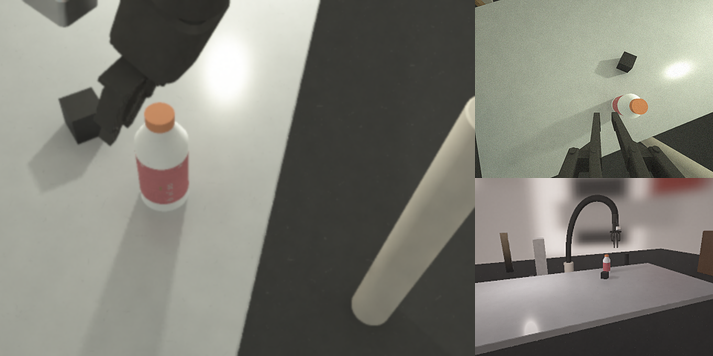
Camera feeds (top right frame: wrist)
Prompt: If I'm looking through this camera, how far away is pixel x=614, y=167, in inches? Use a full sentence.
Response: Measured from the camera, pixel x=614, y=167 is 32.9 inches away.

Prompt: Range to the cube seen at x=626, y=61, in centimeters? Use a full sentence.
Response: Looking through the camera, the cube seen at x=626, y=61 is about 28.3 centimeters away.

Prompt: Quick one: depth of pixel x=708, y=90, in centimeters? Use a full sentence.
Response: Measured from the camera, pixel x=708, y=90 is 31.0 centimeters away.

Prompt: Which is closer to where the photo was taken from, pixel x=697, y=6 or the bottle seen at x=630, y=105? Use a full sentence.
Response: Between pixel x=697, y=6 and the bottle seen at x=630, y=105, the lens is nearest to the bottle seen at x=630, y=105.

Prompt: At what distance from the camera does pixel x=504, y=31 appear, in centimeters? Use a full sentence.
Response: The camera sees pixel x=504, y=31 at a depth of 35.2 centimeters.

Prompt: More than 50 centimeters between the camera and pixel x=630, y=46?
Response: no

